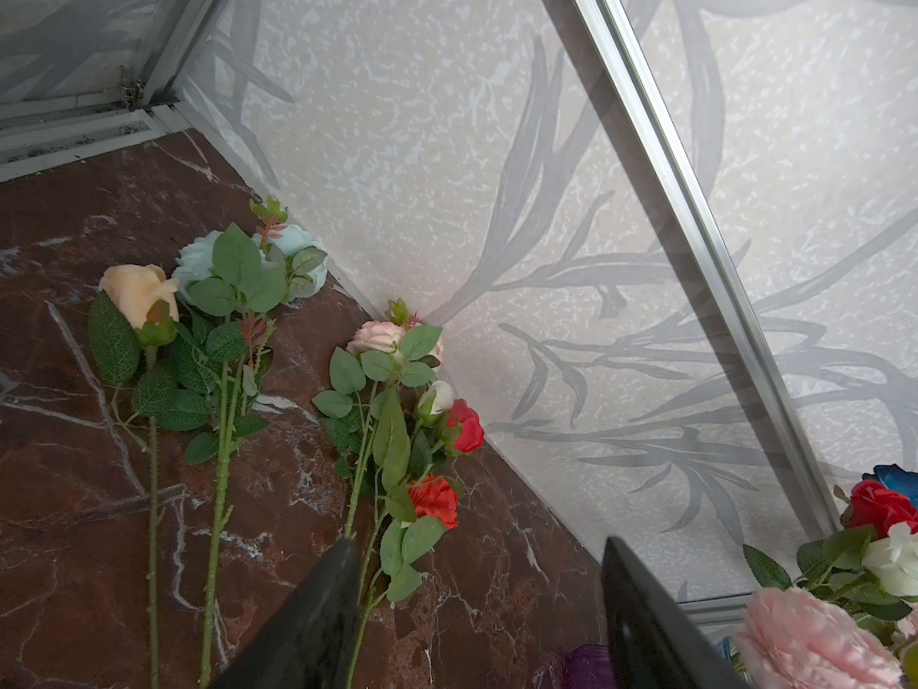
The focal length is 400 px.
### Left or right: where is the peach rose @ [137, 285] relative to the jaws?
left

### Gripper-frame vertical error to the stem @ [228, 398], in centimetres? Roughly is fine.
11 down

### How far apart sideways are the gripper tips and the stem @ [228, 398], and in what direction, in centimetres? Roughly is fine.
21 left

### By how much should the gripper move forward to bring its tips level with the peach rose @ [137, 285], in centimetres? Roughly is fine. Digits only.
22

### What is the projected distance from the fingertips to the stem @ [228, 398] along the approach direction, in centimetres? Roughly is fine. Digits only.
22

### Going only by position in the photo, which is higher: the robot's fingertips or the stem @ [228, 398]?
the stem @ [228, 398]

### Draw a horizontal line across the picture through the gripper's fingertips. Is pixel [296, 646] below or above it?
below

